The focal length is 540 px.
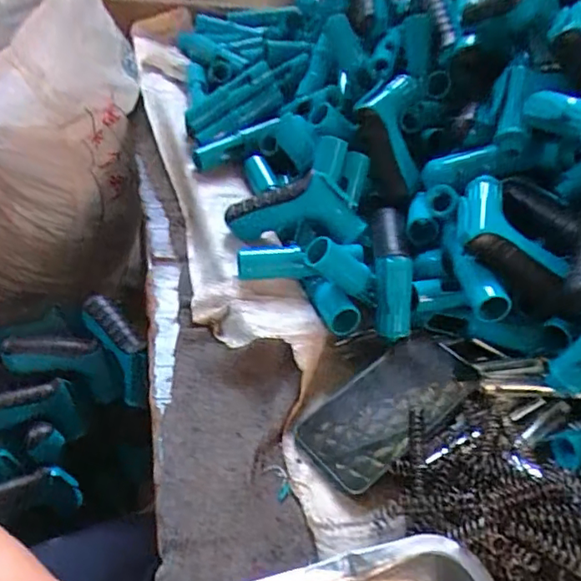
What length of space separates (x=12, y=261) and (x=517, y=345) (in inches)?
31.02

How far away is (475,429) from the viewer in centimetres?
43.8

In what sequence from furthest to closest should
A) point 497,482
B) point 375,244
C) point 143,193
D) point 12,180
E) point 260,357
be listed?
point 12,180, point 143,193, point 375,244, point 260,357, point 497,482

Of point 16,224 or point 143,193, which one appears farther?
point 16,224

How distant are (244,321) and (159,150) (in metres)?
0.351

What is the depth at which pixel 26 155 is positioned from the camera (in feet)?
2.362

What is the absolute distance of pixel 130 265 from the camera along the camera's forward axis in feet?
4.140

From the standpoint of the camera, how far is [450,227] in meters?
0.510

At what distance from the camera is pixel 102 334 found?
2.039ft

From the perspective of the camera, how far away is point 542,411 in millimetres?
463

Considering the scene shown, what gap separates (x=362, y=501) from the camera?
15.86 inches

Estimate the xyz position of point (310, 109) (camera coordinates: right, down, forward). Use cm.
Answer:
(2.3, -20.8, 62.4)

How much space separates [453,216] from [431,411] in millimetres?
181

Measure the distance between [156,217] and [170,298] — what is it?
0.449 feet

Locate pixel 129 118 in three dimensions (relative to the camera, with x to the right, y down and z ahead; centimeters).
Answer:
(-23.5, -25.1, 79.1)

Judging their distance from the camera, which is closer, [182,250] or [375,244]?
[375,244]

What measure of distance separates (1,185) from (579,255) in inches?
30.48

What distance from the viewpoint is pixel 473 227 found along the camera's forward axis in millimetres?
470

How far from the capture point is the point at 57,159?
2.370 ft

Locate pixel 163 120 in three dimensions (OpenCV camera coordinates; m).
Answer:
(-0.173, -0.231, 0.736)

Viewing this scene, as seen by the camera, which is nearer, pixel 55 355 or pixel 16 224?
pixel 55 355

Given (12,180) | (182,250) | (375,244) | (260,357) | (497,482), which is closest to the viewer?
(497,482)

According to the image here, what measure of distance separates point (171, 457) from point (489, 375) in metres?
0.275
